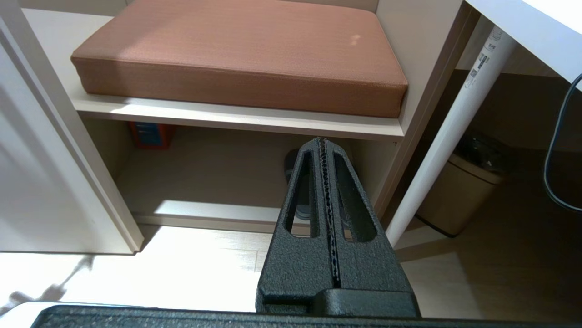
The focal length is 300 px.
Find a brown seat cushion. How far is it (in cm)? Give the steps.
Position in the image: (275, 53)
Endpoints: (88, 39), (398, 63)
Apparent size = √((398 − 88)² + (63 − 39)²) = 311 px
True size ≈ 65.1 cm
Distance from the camera = focal length × true size / apparent size = 300 × 65.1 / 311 = 62.8 cm
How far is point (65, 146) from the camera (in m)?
0.533
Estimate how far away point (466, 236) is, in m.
0.927
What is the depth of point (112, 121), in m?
0.873
